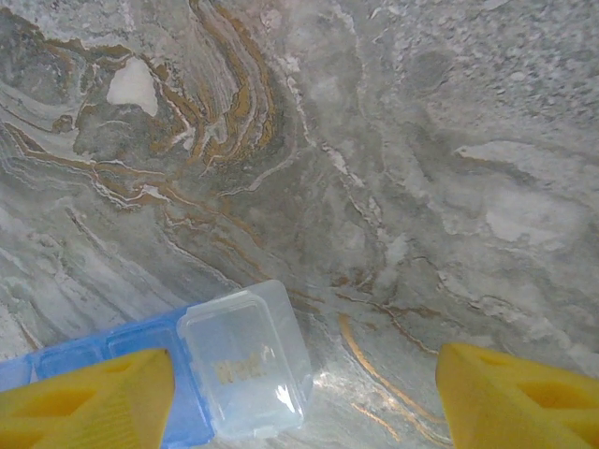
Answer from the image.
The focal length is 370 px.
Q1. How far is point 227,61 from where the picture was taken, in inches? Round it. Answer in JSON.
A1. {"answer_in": 5}

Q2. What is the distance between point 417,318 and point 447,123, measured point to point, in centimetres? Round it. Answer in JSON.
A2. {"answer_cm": 6}

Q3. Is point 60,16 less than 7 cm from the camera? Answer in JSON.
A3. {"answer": false}

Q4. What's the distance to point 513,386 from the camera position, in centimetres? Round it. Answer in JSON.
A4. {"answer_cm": 7}

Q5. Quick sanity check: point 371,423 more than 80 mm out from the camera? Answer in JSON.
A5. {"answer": true}

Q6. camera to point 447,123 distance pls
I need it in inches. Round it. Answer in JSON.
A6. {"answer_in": 4}

